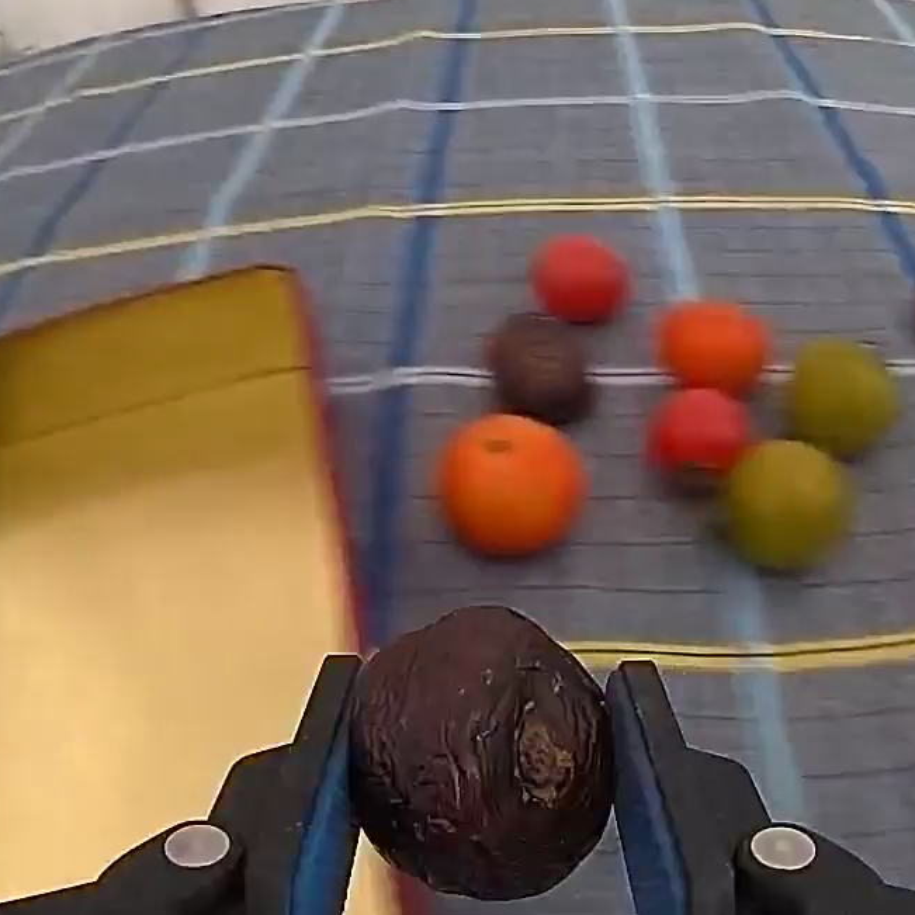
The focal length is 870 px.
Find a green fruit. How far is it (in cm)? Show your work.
Pixel: (789, 498)
Opposite edges: (748, 559), (820, 451)
Size in pixels = √((820 − 748)² + (559 − 451)²) = 130 px
Actual size ≈ 3.5 cm
Depth = focal length × actual size ÷ size in pixels = 870 × 3.5 ÷ 130 = 23.4 cm
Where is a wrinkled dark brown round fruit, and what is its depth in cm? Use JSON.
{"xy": [477, 725], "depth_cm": 9.9}
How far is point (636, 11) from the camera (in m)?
0.528
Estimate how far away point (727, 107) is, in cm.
42.3
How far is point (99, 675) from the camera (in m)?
0.231
